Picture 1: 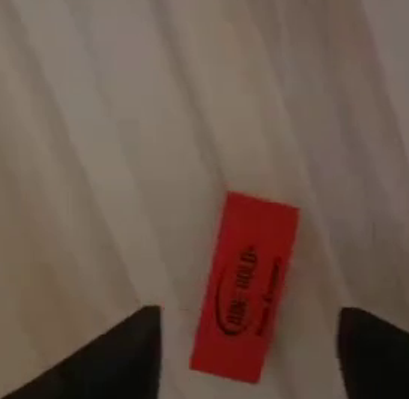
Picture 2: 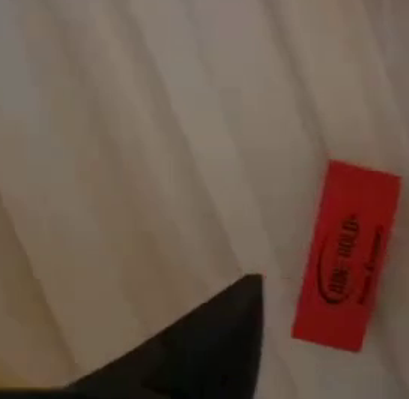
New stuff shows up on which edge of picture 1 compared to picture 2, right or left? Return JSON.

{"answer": "right"}

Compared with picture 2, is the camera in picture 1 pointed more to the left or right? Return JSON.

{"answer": "right"}

